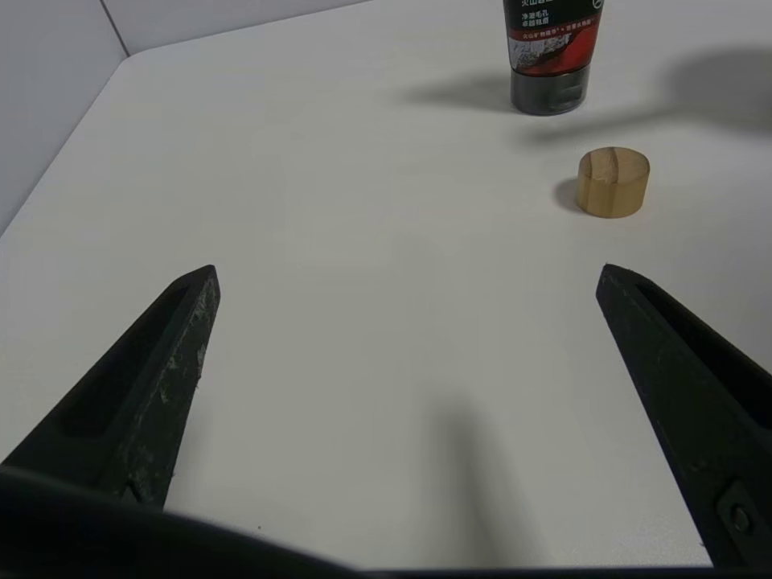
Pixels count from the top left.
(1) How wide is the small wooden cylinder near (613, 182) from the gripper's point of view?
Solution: 3 cm.
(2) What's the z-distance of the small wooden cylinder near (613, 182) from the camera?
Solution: 24 cm.
